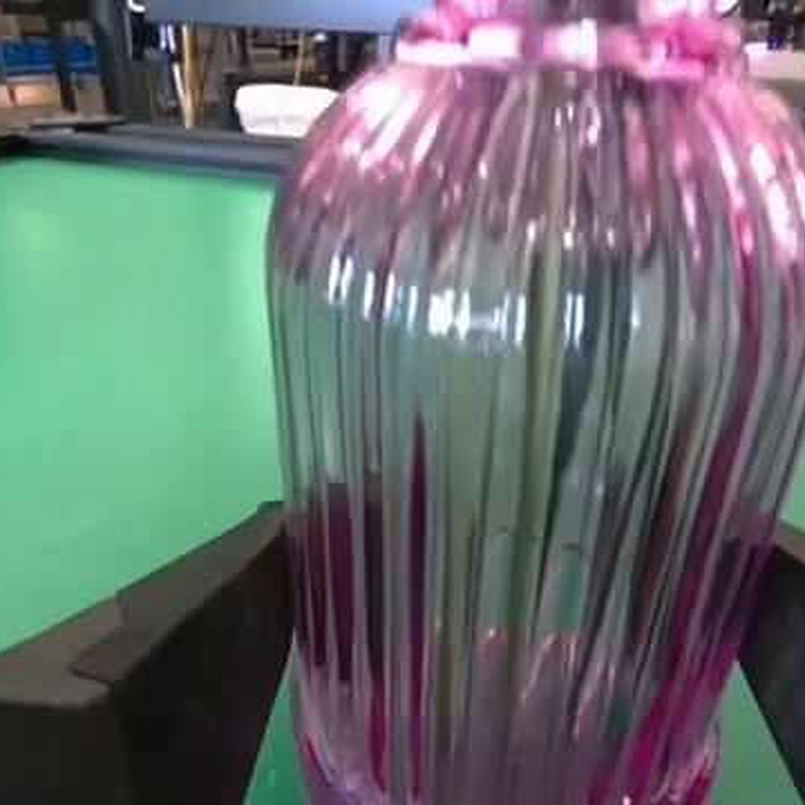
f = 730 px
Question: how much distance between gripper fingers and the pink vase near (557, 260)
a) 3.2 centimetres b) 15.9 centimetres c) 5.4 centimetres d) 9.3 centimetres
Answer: c

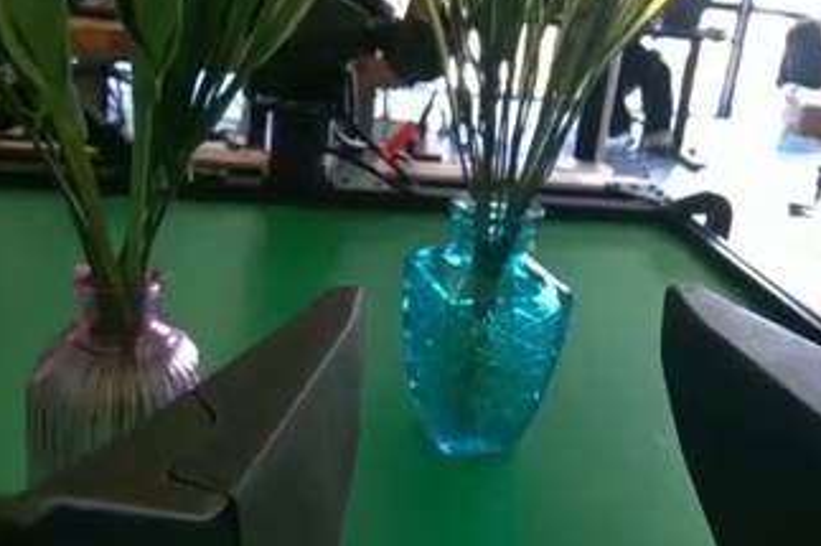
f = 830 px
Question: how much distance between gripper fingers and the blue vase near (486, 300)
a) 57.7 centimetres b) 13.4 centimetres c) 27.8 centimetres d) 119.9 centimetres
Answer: c

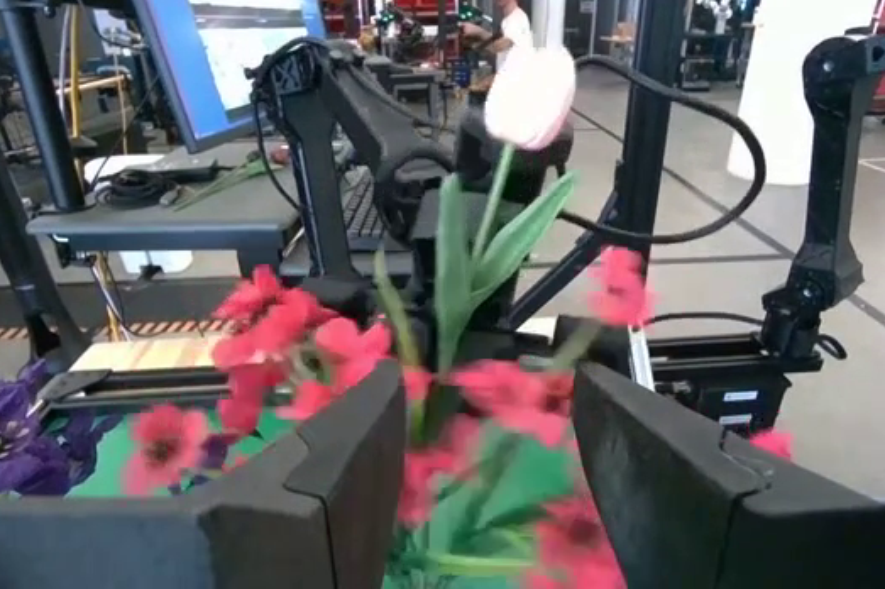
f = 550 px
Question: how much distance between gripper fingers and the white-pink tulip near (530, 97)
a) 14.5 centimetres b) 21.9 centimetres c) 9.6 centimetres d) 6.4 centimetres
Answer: b

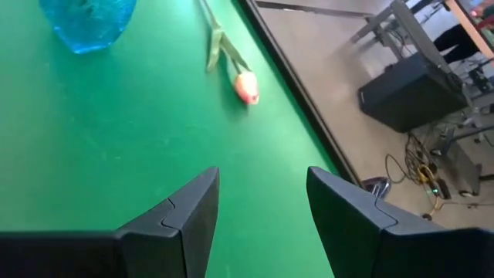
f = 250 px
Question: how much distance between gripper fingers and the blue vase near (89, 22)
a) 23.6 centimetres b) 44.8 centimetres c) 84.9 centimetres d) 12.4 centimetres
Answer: a

